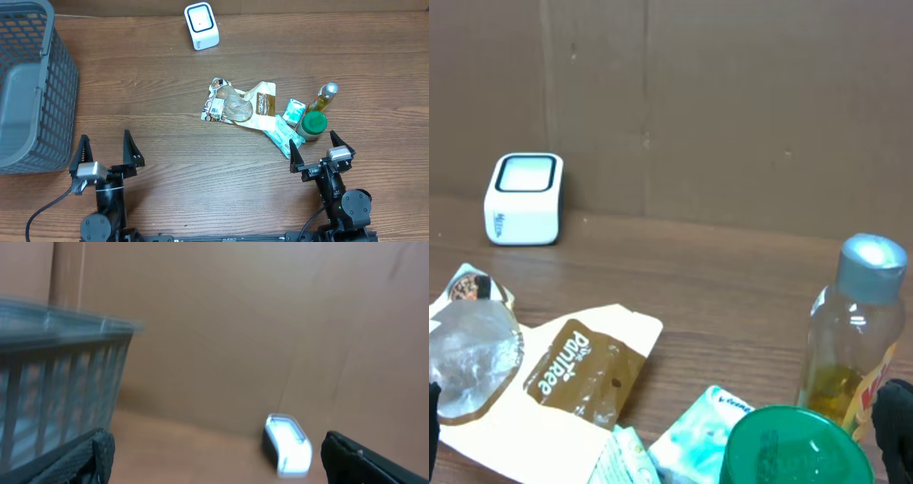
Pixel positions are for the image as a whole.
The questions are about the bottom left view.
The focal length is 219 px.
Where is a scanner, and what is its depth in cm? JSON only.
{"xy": [288, 443], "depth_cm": 51.6}
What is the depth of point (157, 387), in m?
0.656
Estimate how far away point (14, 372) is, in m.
0.161
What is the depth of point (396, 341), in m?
0.586
